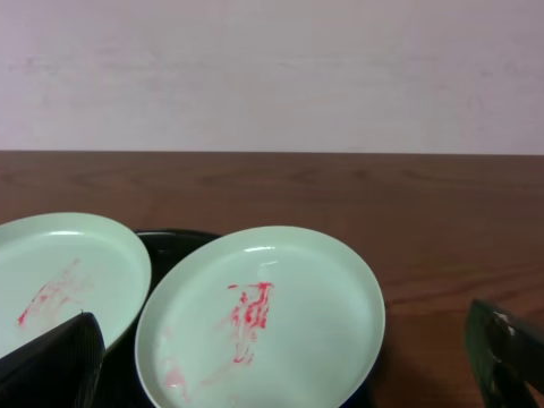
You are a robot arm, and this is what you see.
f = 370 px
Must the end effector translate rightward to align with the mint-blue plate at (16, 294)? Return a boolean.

false

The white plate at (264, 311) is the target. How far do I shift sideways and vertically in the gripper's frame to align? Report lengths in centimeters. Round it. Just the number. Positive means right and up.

-1, -13

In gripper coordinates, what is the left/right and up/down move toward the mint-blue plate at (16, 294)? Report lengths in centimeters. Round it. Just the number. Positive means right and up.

-22, -13

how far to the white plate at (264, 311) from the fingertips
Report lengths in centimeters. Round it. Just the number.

20

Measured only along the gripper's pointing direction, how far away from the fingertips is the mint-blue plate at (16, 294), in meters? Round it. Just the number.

0.17

